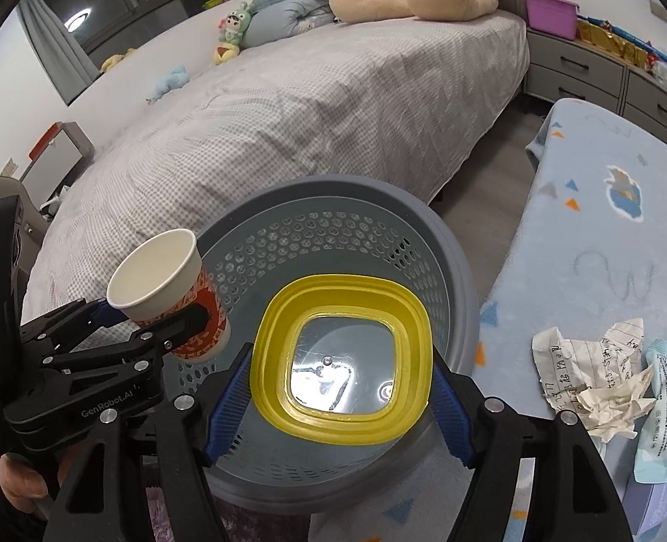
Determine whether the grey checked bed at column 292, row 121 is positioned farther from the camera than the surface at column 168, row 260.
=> yes
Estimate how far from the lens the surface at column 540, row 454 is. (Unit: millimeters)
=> The surface at column 540, row 454 sits about 53 millimeters away.
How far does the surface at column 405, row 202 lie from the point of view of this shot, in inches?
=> Somewhere near 7.6 inches.
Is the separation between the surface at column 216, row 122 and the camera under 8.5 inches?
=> no
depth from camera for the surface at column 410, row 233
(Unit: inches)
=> Its depth is about 8.1 inches.
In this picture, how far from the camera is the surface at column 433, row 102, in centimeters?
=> Its depth is about 46.7 centimeters.
